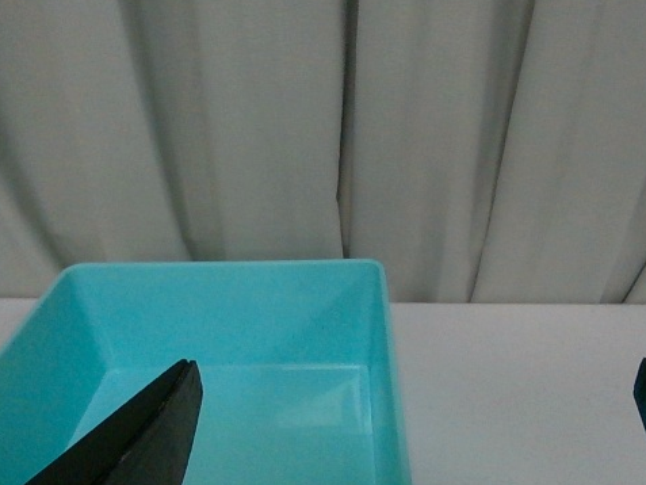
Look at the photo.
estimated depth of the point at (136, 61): 40.4 cm
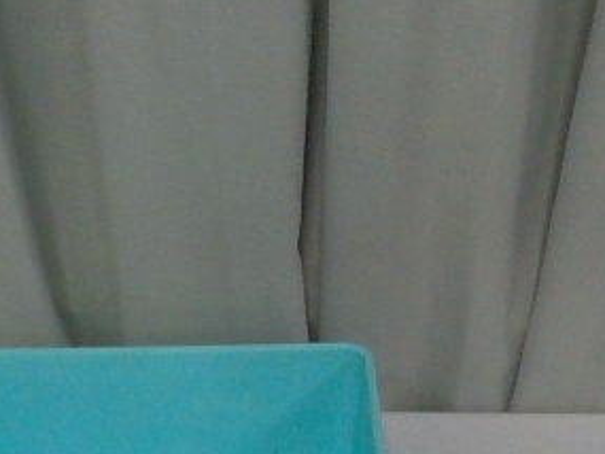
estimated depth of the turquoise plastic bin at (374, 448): 32.8 cm
